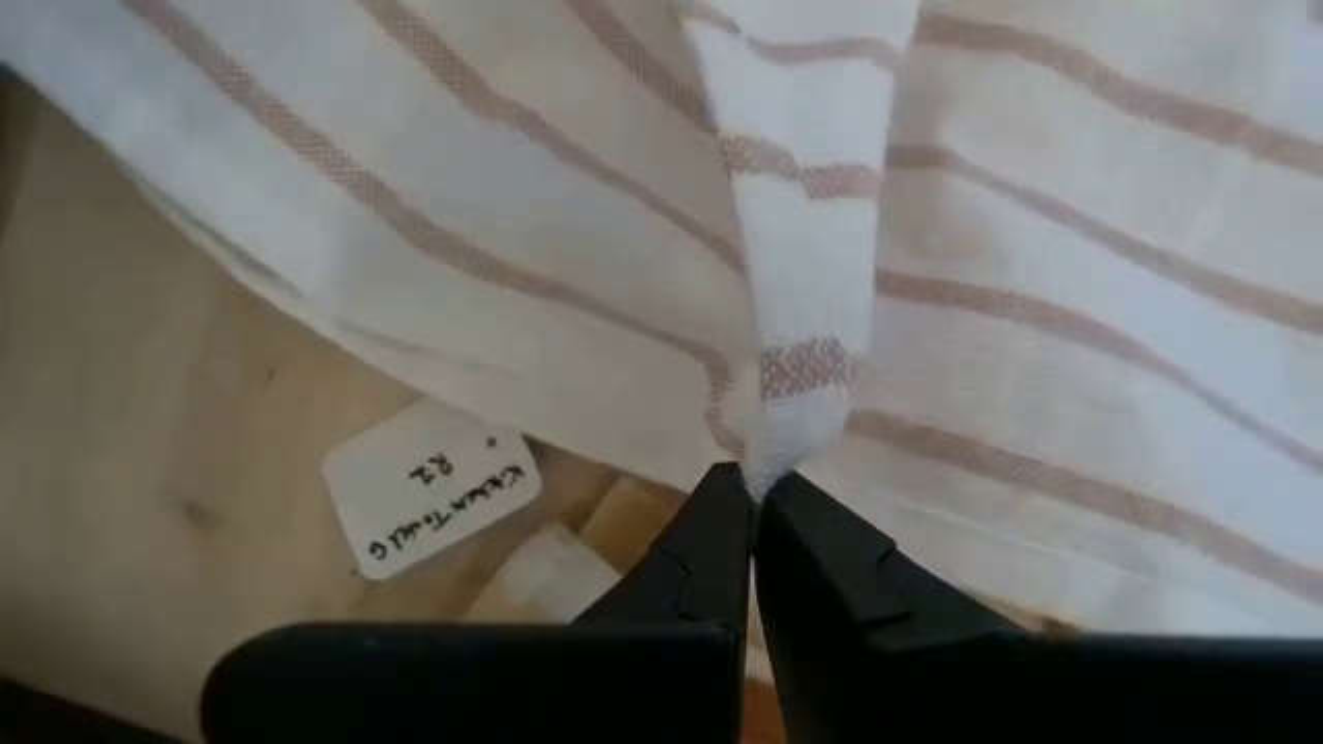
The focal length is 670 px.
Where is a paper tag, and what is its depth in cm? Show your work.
Location: (428, 490)
Edges: (339, 525), (516, 430)
Apparent size = √((516 − 339)² + (525 − 430)²) = 201 px
Real size ≈ 5.2 cm
Depth = focal length × real size / apparent size = 670 × 5.2 / 201 = 17.3 cm
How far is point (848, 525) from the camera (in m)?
0.08
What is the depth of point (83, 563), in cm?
17.4
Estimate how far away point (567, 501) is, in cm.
17.3
